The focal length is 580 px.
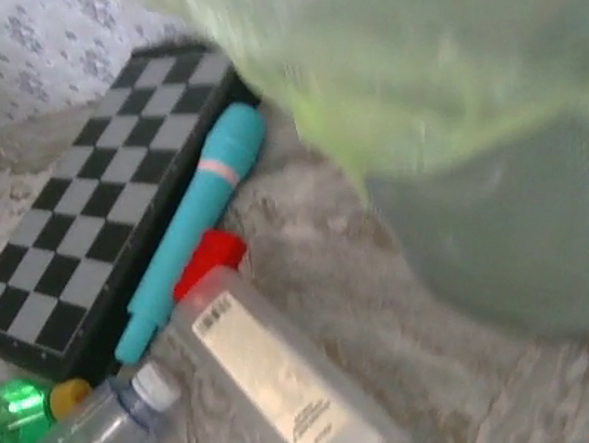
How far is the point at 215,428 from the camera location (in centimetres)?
38.3

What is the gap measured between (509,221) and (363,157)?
0.218 ft

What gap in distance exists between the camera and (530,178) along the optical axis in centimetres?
18.9

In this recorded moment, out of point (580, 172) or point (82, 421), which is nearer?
point (580, 172)

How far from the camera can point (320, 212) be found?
0.455 meters

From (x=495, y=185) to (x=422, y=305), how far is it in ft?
0.616

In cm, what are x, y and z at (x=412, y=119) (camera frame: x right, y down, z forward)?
(3.3, -2.9, 16.7)

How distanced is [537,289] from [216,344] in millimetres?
185

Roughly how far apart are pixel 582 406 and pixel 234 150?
31.7cm

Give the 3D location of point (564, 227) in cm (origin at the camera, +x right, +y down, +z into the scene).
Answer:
(10.1, 0.2, 21.7)

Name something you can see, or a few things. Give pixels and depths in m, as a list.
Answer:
- smooth labelled bottle (283, 402): 0.308 m

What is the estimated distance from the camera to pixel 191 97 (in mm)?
549

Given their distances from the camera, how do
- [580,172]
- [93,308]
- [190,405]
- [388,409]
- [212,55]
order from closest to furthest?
[580,172] < [388,409] < [190,405] < [93,308] < [212,55]

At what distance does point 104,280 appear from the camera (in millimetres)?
454

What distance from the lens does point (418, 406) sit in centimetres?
33.5

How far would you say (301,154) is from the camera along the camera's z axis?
502 millimetres

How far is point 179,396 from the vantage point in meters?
0.389

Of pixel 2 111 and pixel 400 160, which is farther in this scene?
pixel 2 111
